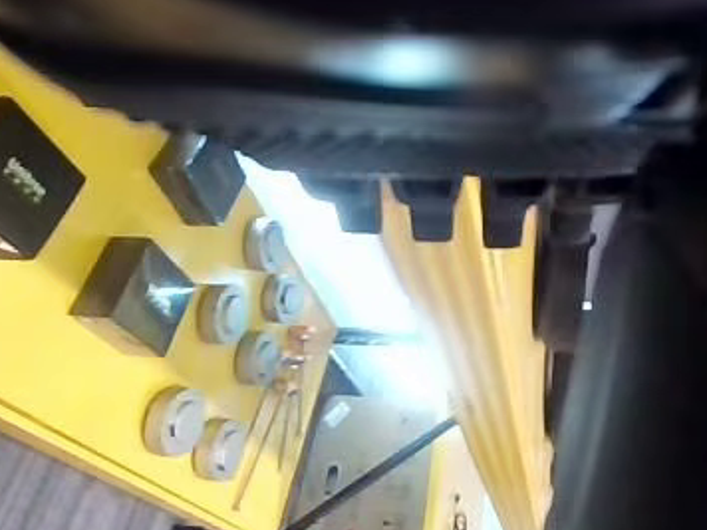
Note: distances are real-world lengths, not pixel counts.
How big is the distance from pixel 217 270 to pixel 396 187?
3.138 ft

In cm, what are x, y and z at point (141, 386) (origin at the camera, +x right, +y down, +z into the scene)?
(-28.9, 17.2, 90.3)

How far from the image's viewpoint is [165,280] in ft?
2.802

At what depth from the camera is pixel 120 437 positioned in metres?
0.871

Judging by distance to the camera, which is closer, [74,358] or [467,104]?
[467,104]

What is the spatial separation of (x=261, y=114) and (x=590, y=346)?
1.66 inches

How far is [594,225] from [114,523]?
1.279 m

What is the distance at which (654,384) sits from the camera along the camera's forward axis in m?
0.049

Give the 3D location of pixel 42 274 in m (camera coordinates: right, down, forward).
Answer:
(-0.345, 0.014, 0.762)

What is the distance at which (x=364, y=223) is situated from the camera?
0.400 ft

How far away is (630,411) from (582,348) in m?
0.011

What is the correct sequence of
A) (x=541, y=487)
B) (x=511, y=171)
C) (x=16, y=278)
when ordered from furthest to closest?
(x=16, y=278)
(x=541, y=487)
(x=511, y=171)

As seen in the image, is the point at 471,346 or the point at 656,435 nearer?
the point at 656,435

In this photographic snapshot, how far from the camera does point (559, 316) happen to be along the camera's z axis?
8.06 inches

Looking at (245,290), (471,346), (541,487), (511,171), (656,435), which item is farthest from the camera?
(245,290)

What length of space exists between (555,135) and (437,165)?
1.6cm

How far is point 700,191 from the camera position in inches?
1.76

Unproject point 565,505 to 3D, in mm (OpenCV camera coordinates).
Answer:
(24, 27, 63)

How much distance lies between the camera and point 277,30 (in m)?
0.054

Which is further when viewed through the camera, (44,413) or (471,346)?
(44,413)

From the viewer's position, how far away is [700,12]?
4.3cm

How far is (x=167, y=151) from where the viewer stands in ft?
2.929

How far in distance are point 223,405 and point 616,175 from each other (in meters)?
1.065
